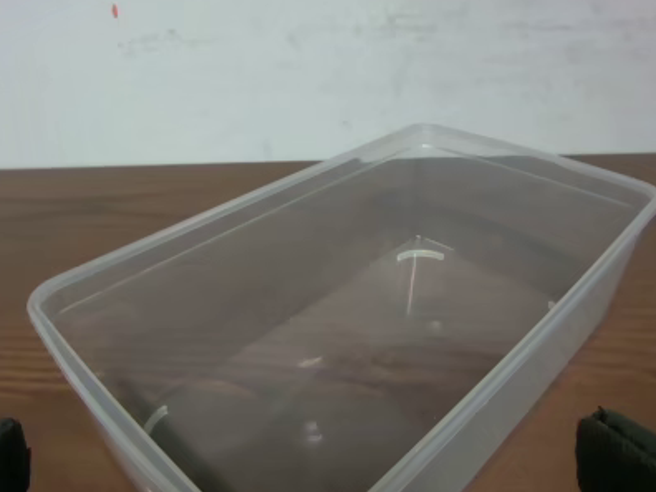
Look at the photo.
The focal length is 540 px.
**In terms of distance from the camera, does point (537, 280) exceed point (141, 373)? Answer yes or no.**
yes

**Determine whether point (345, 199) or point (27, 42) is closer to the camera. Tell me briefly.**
Point (345, 199) sits closer.

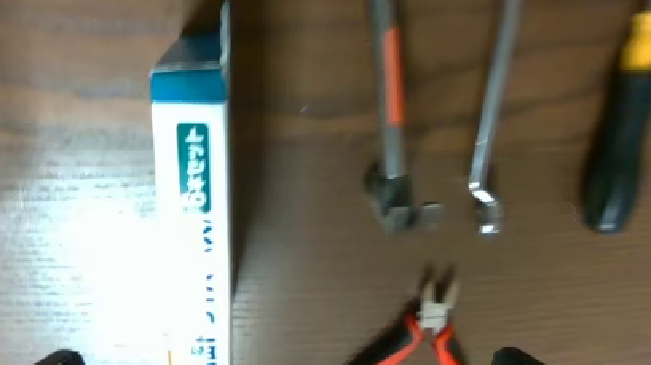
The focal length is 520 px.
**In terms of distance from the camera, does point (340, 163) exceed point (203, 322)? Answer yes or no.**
yes

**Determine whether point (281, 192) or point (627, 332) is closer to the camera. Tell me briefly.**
Point (281, 192) sits closer.

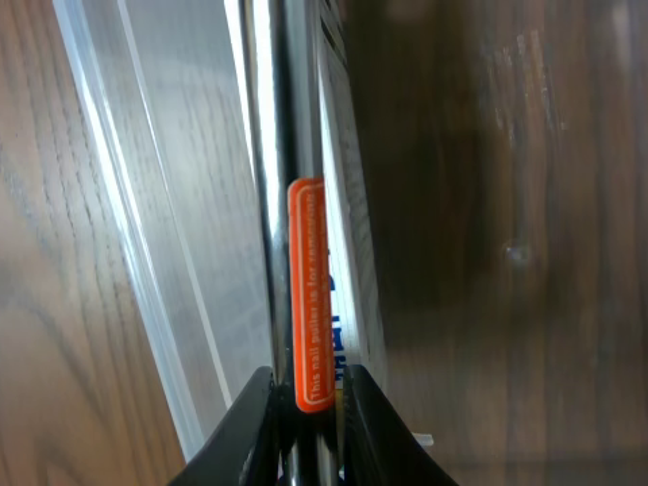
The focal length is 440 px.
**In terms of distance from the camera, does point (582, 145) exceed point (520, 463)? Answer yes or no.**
no

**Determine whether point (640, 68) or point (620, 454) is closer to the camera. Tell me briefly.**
Point (640, 68) sits closer.

